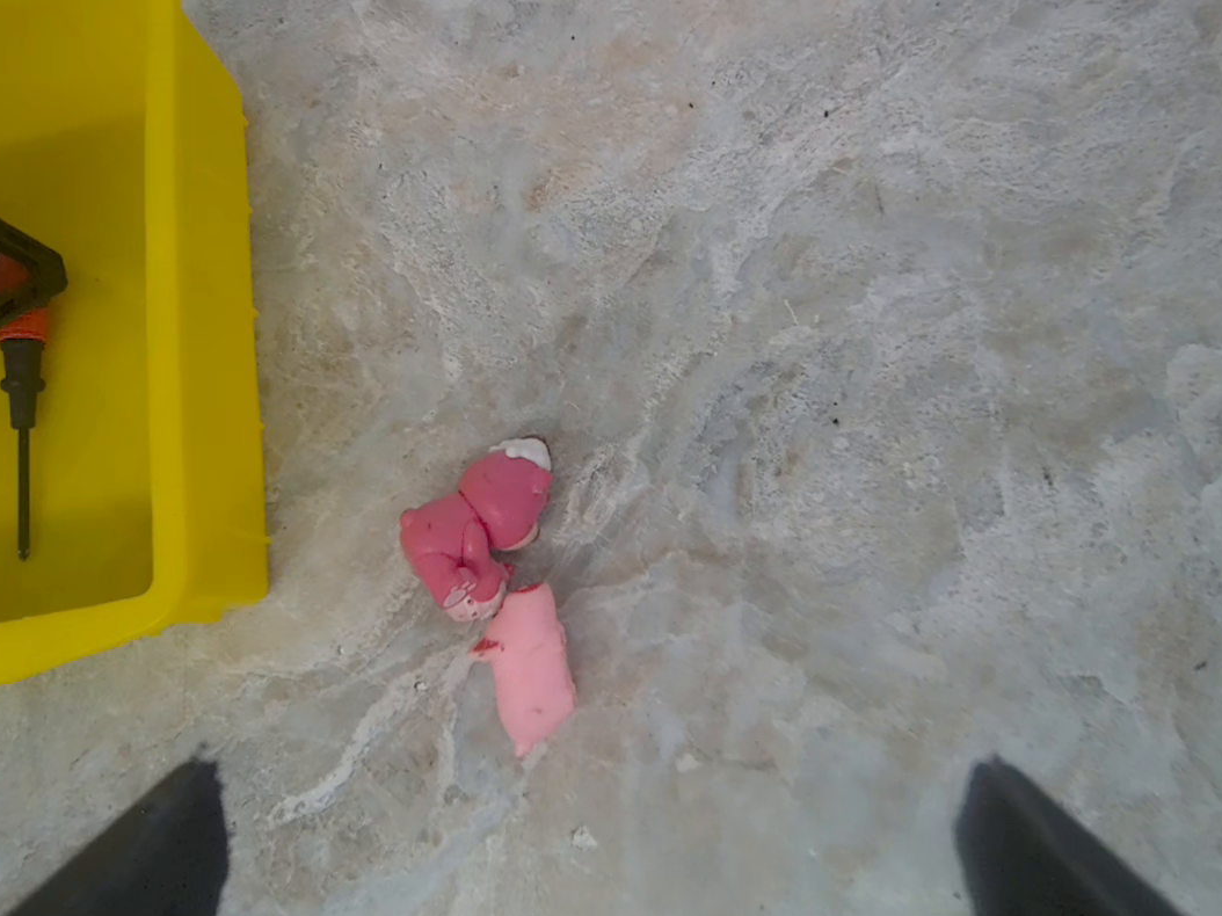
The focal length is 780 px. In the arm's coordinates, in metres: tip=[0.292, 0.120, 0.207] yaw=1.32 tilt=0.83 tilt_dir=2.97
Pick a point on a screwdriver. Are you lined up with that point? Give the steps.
Screwdriver: at (22, 335)
Going straight down, the gripper lands at: (642, 714)
Offset right in the image: about -0.246 m
Offset up in the image: about 0.133 m
Image right, in the arm's axes = (cos(yaw), sin(yaw)) = (cos(1.32), sin(1.32)) = (0.248, 0.969)
Image up, in the arm's axes = (-sin(yaw), cos(yaw)) = (-0.969, 0.248)
Move = offset right * image right + offset up * image up = -0.246 * (0.248, 0.969) + 0.133 * (-0.969, 0.248) = (-0.190, -0.205) m
Goal = tip + move = (0.292, 0.120) + (-0.190, -0.205) = (0.102, -0.085) m
Length of the move = sqrt((-0.190)^2 + (-0.205)^2) = 0.280 m
Lined up (within 0.02 m)? 0.280 >= 0.02, so no
